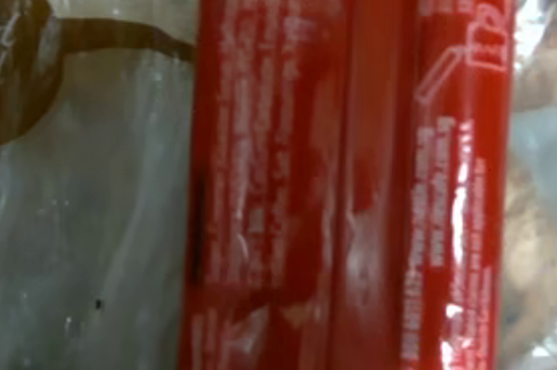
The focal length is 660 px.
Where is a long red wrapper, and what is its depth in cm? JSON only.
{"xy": [352, 95], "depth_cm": 6.0}
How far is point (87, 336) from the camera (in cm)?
8.2
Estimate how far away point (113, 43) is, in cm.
8.3
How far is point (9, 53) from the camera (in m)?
0.085
